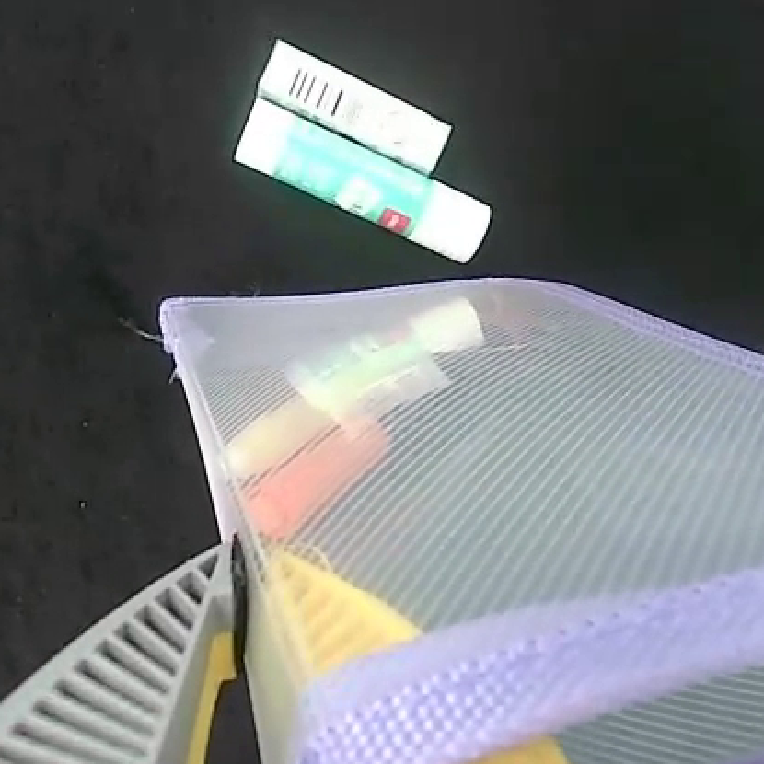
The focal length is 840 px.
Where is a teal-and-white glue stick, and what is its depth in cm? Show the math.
Location: (289, 148)
Edge pixels: (245, 128), (483, 236)
Span in the image = √((483 - 245)² + (236 - 128)²) = 261 px
Actual span ≈ 8.9 cm
Distance from the camera = focal length · actual span / span in the image = 840 · 8.9 / 261 = 28.6 cm
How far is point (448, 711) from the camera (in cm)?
8.6
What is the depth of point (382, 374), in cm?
26.2
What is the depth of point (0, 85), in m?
0.257
